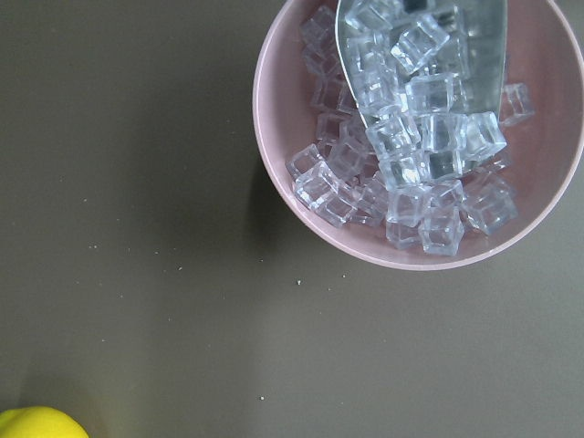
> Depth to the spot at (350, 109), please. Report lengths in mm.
Close to 304 millimetres.
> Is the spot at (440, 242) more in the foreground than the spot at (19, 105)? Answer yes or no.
yes
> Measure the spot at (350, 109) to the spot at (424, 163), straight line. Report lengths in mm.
I'd say 73 millimetres.
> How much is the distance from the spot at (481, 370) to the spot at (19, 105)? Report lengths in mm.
I get 441 millimetres.
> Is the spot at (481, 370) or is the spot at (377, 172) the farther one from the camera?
The spot at (481, 370) is the farther one.
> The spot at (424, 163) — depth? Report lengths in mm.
I'd estimate 263 millimetres.
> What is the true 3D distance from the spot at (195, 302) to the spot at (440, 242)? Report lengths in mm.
I get 200 millimetres.
